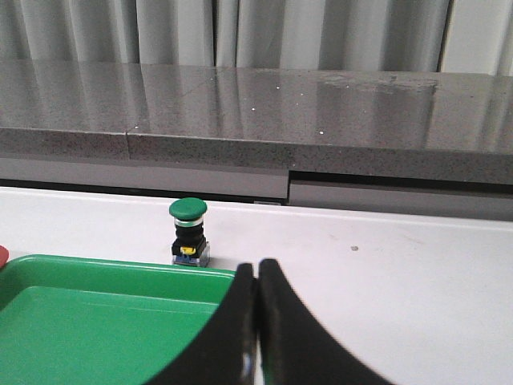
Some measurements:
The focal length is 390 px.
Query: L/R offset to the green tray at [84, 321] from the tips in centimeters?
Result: Just about 15.6 cm left.
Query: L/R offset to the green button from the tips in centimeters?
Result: Just about 7.2 cm left.
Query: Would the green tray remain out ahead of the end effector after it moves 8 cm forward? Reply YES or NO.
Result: YES
